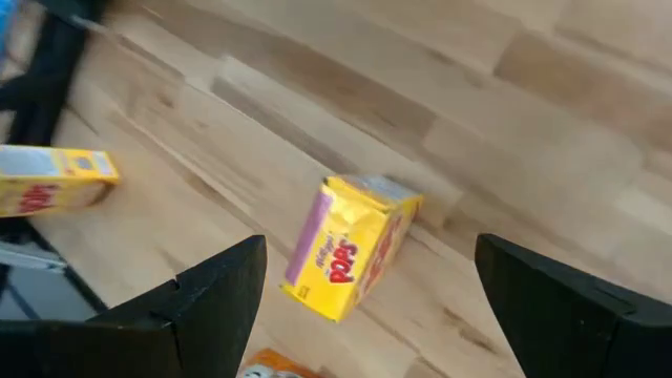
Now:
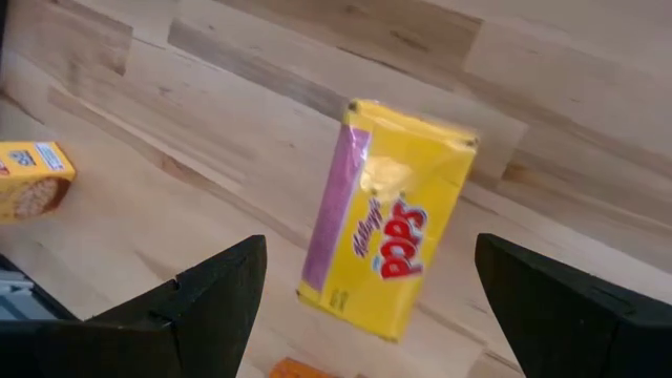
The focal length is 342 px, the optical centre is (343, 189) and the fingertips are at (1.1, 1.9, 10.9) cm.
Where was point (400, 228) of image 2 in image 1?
[342, 254]
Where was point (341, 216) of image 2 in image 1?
[311, 242]
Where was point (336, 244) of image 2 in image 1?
[306, 258]
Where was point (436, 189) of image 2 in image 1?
[366, 235]
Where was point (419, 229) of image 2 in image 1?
[353, 256]
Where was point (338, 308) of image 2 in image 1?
[303, 297]
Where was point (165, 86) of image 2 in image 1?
[202, 123]
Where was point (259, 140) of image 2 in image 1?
[267, 173]
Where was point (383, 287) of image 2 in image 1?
[330, 287]
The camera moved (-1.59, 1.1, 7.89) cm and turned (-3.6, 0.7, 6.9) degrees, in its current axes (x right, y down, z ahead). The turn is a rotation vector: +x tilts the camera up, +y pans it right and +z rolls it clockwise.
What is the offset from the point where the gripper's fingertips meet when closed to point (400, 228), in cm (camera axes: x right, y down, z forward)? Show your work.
Same point in image 1: (342, 254)
Lens distortion: small
Without the rotation = (342, 254) rotated by (3.6, -0.7, -6.9) degrees = (344, 232)
Shift in x = 344 − 400 = -56 px
Pixels from centre = 344 − 343 = 1 px
Depth = (focal length × move right − pixels from centre × move ahead) ÷ shift = (342 × (-1.59) − 1 × 7.89) ÷ (-56) = (-543.78 − 7.89) ÷ (-56) = -551.67 ÷ (-56) = 9.9 cm
Right of the camera = (x − centre x) × depth ÷ focal length = (400 − 343) × 9.9 ÷ 342 = 1.7 cm
Down from the camera = (y − centre y) × depth ÷ focal length = (228 − 189) × 9.9 ÷ 342 = 1.1 cm
Offset = (right, down, depth) − fingertips = (1.7, 1.1, 9.9) − (1.1, 1.9, 10.9) = (0.6, -0.8, -1.0) cm
Between the fingers? maybe
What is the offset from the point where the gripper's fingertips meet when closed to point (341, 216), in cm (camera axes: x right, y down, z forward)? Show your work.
Same point in image 1: (311, 242)
Lens distortion: small
Without the rotation = (311, 242) rotated by (3.6, -0.7, -6.9) degrees = (312, 224)
Shift in x = 312 − 341 = -29 px
Pixels from centre = 312 − 343 = -31 px
Depth = (focal length × move right − pixels from centre × move ahead) ÷ shift = (342 × (-1.59) − (-31) × 7.89) ÷ (-29) = (-543.78 − (-244.59)) ÷ (-29) = -299.19 ÷ (-29) = 10.3 cm
Right of the camera = (x − centre x) × depth ÷ focal length = (341 − 343) × 10.3 ÷ 342 = -0.1 cm
Down from the camera = (y − centre y) × depth ÷ focal length = (216 − 189) × 10.3 ÷ 342 = 0.8 cm
Offset = (right, down, depth) − fingertips = (-0.1, 0.8, 10.3) − (1.1, 1.9, 10.9) = (-1.2, -1.1, -0.6) cm
Between the fingers? maybe
